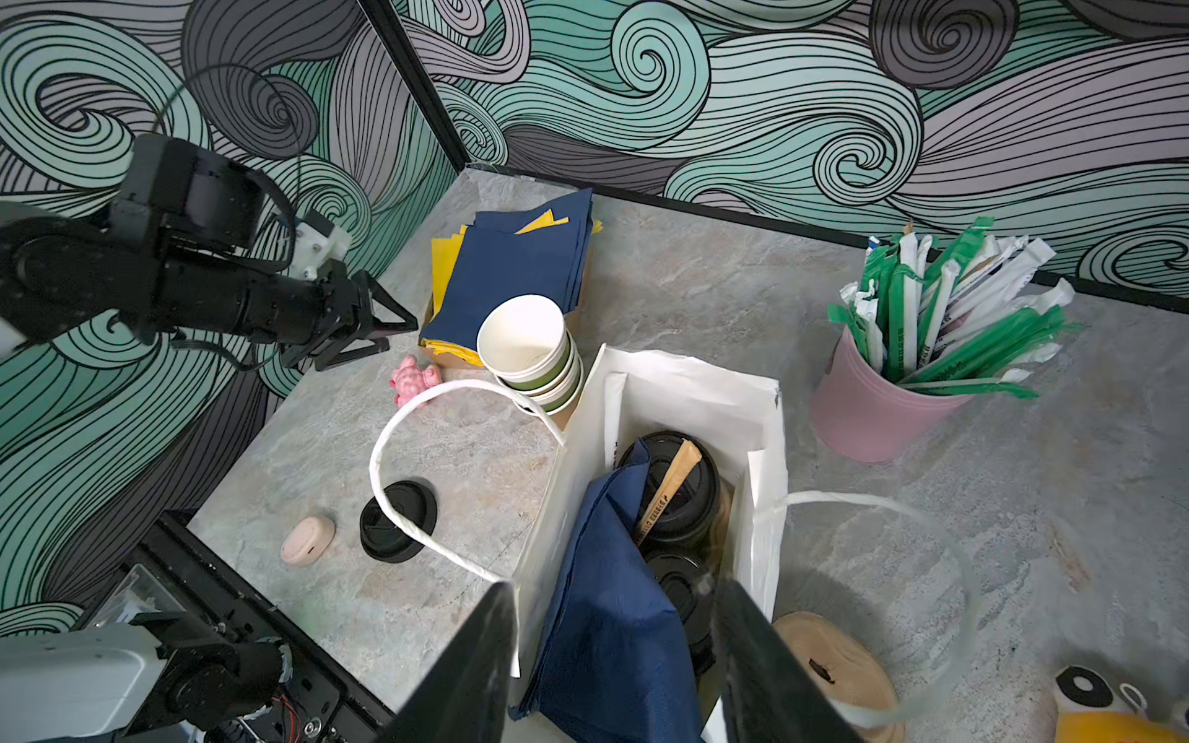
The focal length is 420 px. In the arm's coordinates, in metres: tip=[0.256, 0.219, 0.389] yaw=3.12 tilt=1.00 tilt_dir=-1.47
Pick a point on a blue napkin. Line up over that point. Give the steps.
Blue napkin: pixel (604, 615)
Where the gripper would land: (679, 619)
Offset right in the image ≈ -0.037 m
Offset up in the image ≈ 0.000 m
Image right, in the arm's axes = (cos(yaw), sin(yaw)) = (cos(3.12), sin(3.12)) = (-1.000, 0.022)
Image up, in the arm's axes = (-sin(yaw), cos(yaw)) = (-0.022, -1.000)
Move = offset right × image right + offset up × image up = -0.037 × (-1.000, 0.022) + 0.000 × (-0.022, -1.000) = (0.037, -0.001) m
Target = tip + move = (0.256, 0.219) + (0.037, -0.001) = (0.293, 0.218) m
Distance to move = √(0.037² + (-0.001)²) = 0.037 m
Lined up already (within 0.02 m)? 0.037 ≥ 0.02, so no
